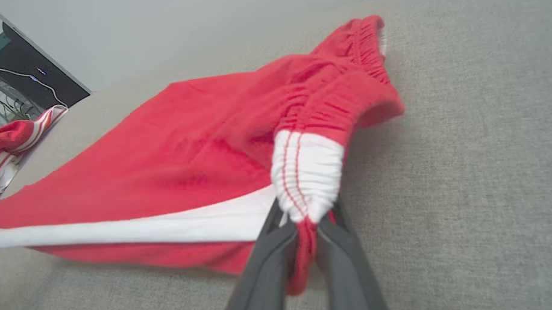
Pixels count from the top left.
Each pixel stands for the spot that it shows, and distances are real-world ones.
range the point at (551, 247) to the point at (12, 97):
175.1 cm
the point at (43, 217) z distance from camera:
20.6 cm
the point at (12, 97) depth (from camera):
132.0 cm
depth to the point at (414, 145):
16.2 cm
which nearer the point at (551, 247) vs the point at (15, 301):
the point at (551, 247)
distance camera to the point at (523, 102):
14.8 cm
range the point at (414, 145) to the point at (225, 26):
64.3 cm
